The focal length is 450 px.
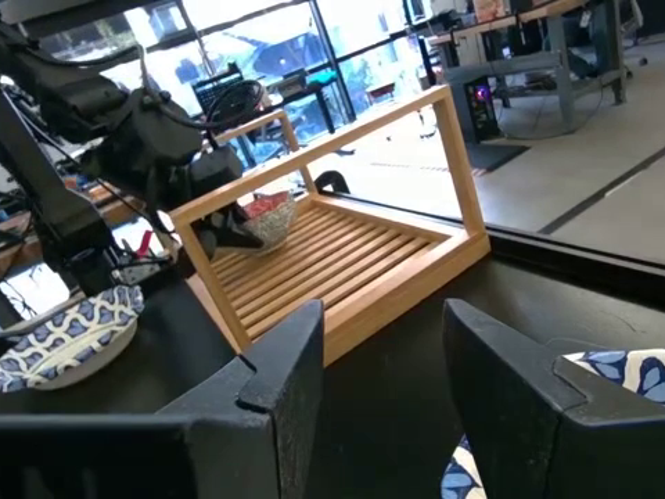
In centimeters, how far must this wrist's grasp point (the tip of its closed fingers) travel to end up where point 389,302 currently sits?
30.7

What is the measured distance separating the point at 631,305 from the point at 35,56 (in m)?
0.58

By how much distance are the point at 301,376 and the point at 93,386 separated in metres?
0.52

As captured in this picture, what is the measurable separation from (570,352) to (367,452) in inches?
6.06

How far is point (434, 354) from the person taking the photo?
0.36 metres

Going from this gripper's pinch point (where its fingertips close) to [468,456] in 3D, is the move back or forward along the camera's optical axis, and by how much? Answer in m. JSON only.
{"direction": "forward", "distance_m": 0.099}

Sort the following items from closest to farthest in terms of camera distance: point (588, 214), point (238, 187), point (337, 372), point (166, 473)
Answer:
point (166, 473), point (238, 187), point (337, 372), point (588, 214)

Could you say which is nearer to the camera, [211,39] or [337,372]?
[337,372]

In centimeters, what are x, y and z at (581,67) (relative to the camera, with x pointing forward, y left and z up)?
(353.8, -201.6, 147.5)

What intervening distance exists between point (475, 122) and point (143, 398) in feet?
12.67

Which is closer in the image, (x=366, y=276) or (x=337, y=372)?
(x=337, y=372)

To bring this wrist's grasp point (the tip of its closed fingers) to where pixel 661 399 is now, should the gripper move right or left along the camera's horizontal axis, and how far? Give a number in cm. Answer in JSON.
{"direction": "right", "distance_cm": 14.9}

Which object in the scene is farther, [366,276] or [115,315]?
[115,315]

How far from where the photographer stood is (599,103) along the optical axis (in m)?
3.58

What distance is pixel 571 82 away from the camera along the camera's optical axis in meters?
3.37

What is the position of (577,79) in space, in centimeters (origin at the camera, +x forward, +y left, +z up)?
(352.1, -197.1, 136.6)

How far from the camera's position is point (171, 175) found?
0.50 m

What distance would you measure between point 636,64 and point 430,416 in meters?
5.06

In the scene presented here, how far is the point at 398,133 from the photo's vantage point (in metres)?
4.43

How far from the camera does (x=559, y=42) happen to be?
10.610 feet

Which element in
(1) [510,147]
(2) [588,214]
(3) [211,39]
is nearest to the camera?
(2) [588,214]

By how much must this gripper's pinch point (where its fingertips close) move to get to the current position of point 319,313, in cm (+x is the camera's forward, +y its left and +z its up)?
(-1.0, 1.9, 0.5)

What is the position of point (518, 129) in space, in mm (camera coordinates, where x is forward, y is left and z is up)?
(3663, -1546, 991)

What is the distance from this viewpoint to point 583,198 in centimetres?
229.5

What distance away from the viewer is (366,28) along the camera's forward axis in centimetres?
440.8

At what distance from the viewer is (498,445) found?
7.7cm

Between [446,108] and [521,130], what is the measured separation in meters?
3.63
